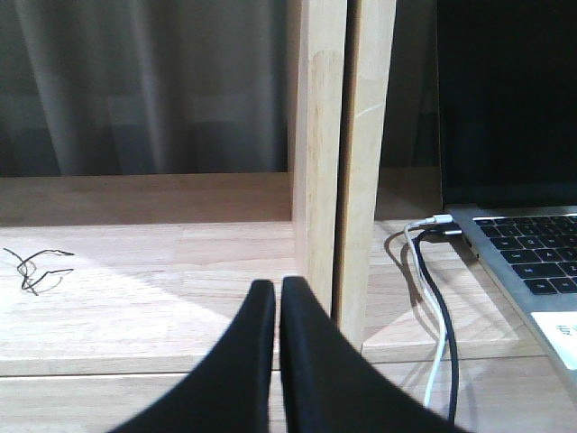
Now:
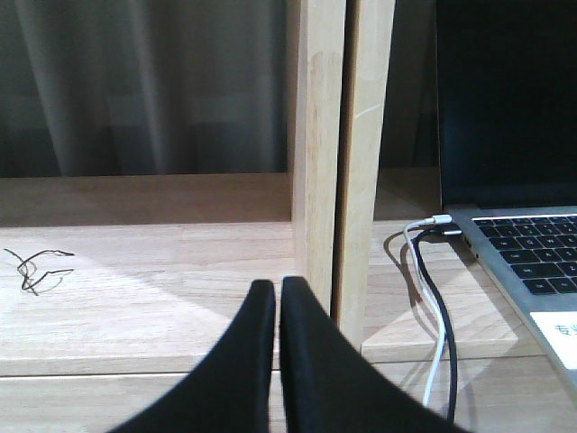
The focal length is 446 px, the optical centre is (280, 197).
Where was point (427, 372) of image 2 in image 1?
[428, 372]
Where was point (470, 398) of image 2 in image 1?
[471, 398]
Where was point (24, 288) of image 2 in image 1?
[24, 287]
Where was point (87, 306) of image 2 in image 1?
[87, 306]
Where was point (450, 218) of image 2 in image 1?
[451, 218]
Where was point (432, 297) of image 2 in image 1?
[433, 297]
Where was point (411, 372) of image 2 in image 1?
[412, 372]
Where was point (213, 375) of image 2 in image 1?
on the gripper
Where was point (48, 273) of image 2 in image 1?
[47, 273]
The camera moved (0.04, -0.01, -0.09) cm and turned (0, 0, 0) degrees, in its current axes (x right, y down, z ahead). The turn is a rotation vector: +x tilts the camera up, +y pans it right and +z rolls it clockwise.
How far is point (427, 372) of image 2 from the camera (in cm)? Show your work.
In image 1: (428, 372)
Lens distortion: small
Corrected for the turn = (428, 372) rotated by (0, 0, 0) degrees = (428, 372)
Shift in x = 428 − 427 = 1 px, too small to triangulate
Estimated depth ≈ 32.4 cm
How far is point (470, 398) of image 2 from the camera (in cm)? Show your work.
In image 1: (471, 398)
Lens distortion: small
Corrected for the turn = (471, 398) rotated by (0, 0, 0) degrees = (471, 398)
Shift in x = 471 − 470 = 1 px, too small to triangulate
Estimated depth ≈ 33.5 cm
